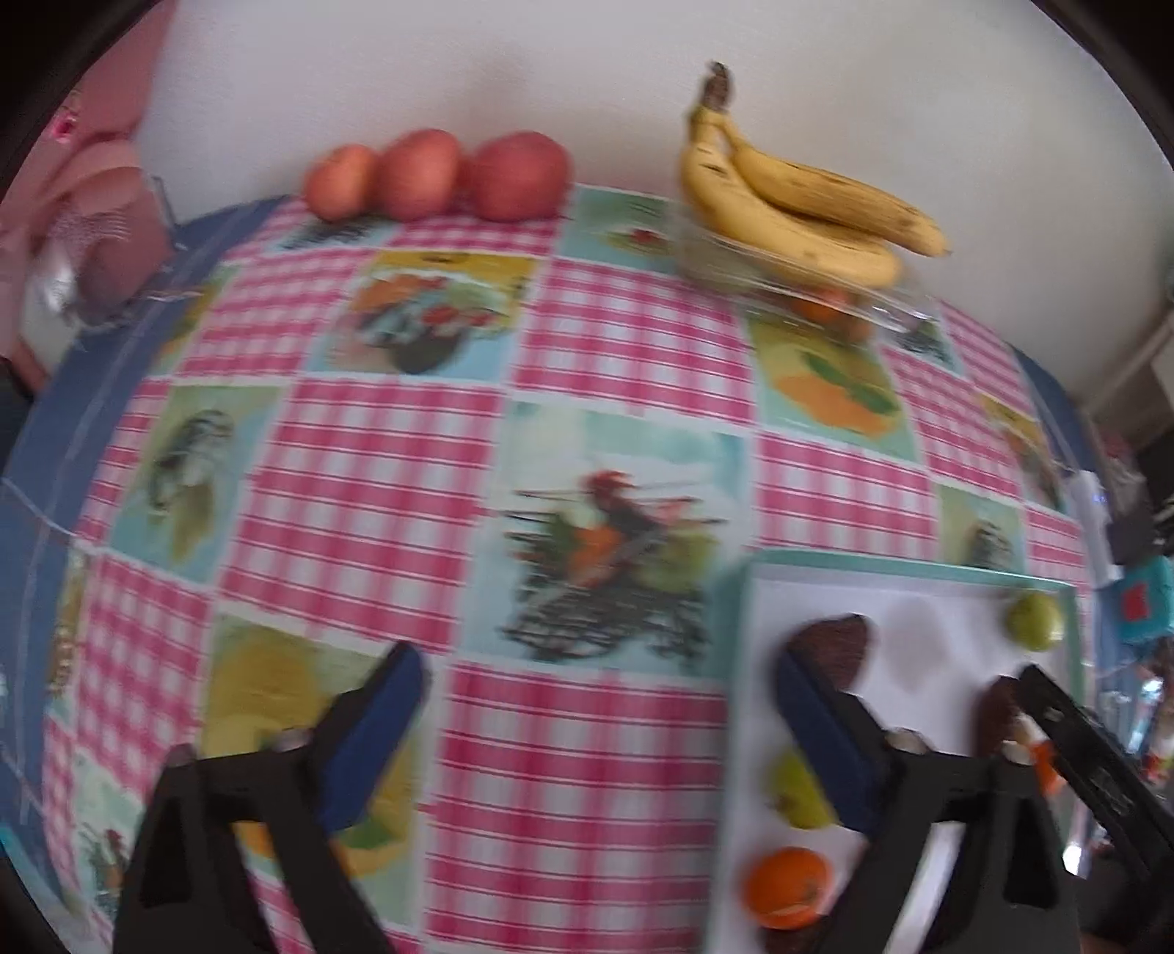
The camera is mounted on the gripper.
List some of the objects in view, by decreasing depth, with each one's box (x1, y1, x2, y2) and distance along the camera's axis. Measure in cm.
1. red peach: [467, 131, 572, 222]; 22.6 cm
2. red peach: [376, 129, 462, 222]; 22.3 cm
3. clear plastic container: [672, 204, 940, 334]; 21.4 cm
4. yellow banana: [722, 114, 949, 256]; 19.5 cm
5. yellow banana: [680, 104, 902, 287]; 18.5 cm
6. white tray: [705, 551, 1084, 954]; 17.5 cm

